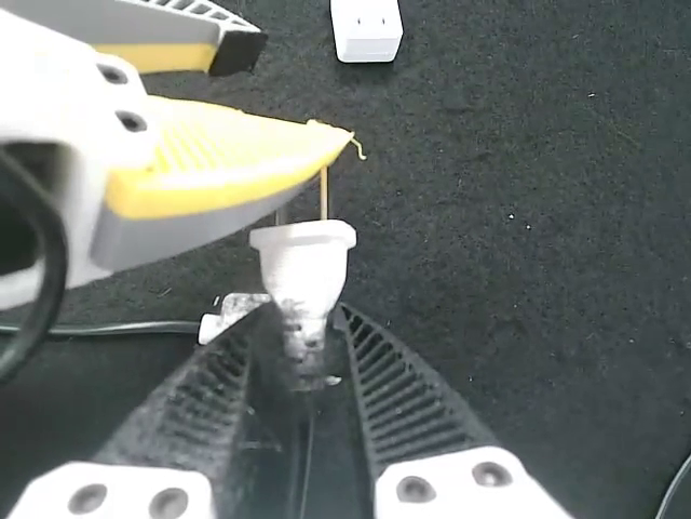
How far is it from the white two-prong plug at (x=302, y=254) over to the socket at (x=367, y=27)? 15.5 centimeters
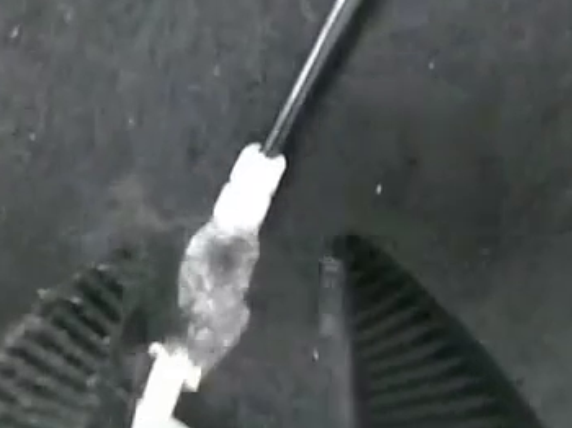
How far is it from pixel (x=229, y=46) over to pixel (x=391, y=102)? 3.0 centimeters
